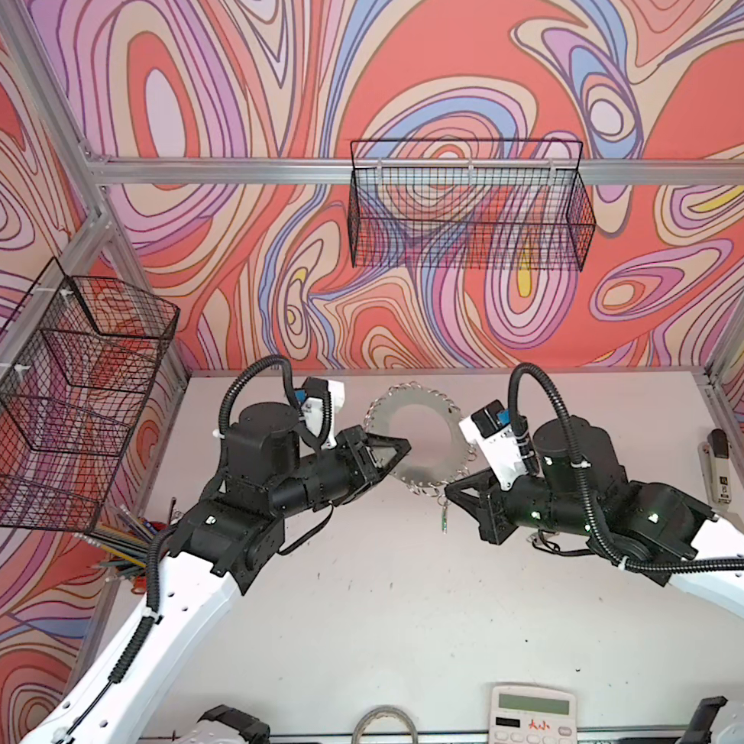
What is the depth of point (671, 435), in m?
1.117
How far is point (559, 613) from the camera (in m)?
0.893
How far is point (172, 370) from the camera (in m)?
1.232
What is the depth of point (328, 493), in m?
0.609
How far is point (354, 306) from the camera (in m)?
1.158
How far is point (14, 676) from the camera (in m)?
0.751
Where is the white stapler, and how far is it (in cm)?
(719, 468), 103.8 cm
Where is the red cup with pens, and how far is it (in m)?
(133, 543), 0.852 m
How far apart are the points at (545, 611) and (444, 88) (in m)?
0.833
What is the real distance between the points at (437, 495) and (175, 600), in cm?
32.9
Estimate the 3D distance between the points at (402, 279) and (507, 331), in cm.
25.7
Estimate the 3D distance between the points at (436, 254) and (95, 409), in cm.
66.7
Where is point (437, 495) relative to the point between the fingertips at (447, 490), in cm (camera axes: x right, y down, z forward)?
-1.2, 0.7, 0.1
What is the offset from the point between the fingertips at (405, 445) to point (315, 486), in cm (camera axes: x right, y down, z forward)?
-9.1, 3.9, -10.5
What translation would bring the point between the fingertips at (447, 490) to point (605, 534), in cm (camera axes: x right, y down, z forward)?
14.1, 2.1, -18.0
